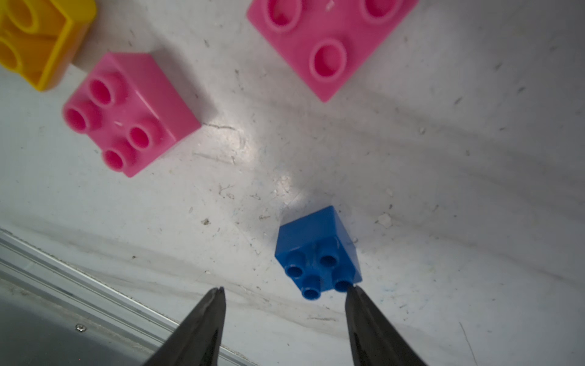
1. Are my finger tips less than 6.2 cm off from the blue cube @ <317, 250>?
Yes
